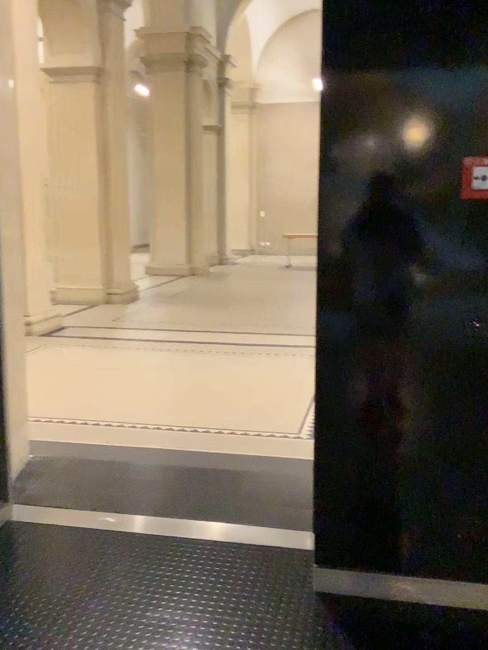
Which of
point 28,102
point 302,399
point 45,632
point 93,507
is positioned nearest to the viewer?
point 45,632

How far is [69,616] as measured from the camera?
8.09 feet

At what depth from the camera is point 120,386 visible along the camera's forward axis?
4.91 metres

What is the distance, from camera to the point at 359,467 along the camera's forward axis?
253 cm

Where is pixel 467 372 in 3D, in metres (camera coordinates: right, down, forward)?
(0.74, 0.16, 2.39)

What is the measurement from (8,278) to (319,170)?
6.25 feet

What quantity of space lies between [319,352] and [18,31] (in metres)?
2.32

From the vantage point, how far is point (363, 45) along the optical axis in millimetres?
2286

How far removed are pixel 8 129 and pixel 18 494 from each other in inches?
70.0

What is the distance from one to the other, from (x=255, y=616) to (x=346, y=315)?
107 cm

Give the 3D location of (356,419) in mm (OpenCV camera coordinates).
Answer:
(387, 327, 2491)

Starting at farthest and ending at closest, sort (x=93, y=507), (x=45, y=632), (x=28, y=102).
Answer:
(x=28, y=102) → (x=93, y=507) → (x=45, y=632)

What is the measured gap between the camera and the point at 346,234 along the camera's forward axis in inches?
93.8

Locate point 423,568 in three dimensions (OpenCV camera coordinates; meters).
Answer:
(0.63, 0.85, 2.54)

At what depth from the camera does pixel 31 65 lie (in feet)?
12.0

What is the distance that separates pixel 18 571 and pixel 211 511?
87cm

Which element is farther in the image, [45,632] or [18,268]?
[18,268]

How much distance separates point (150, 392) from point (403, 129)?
2991 mm

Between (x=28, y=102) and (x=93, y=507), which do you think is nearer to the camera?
(x=93, y=507)

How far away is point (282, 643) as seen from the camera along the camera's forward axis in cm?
232

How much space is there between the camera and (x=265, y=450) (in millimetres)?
4072

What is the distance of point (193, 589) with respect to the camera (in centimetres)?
261

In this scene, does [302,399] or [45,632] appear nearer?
[45,632]
